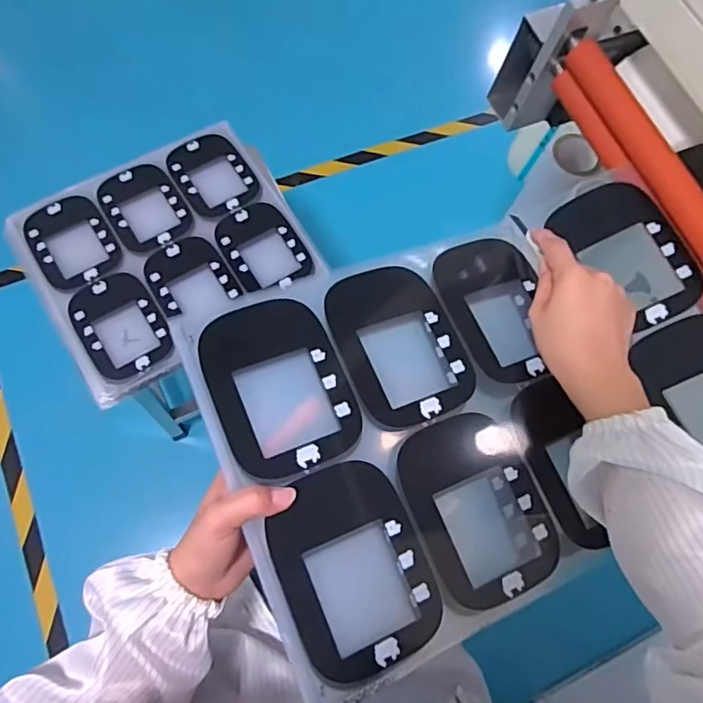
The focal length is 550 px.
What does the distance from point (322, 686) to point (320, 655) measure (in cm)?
1.7

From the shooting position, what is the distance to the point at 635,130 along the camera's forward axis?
0.490 metres

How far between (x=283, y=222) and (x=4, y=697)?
568mm

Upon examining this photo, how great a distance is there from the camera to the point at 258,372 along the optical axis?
0.398 meters

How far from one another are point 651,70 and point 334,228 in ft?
2.347

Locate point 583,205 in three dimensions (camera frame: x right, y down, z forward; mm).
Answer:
(202, -128, 498)

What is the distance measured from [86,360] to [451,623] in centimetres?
50.3

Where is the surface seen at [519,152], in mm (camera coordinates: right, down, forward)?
(420, -498, 1418)

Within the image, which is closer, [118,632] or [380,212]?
[118,632]

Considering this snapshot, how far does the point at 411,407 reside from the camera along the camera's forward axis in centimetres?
41.5

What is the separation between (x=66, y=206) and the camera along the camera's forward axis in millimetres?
712

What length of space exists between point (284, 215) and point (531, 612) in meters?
0.869

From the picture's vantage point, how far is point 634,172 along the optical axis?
489 mm

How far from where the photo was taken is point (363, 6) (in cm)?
233.0

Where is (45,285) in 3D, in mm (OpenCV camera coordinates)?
(-376, -81, 660)

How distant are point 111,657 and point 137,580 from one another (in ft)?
0.153

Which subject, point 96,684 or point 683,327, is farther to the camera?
point 683,327

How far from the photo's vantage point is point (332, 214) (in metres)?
1.216

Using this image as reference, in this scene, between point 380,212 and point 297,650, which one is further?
point 380,212

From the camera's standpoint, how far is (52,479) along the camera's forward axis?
43.33 inches

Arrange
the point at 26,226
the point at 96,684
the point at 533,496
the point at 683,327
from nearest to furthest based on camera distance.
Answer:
1. the point at 96,684
2. the point at 533,496
3. the point at 683,327
4. the point at 26,226

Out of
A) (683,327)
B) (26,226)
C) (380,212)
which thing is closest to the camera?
(683,327)

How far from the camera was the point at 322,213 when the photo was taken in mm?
1215
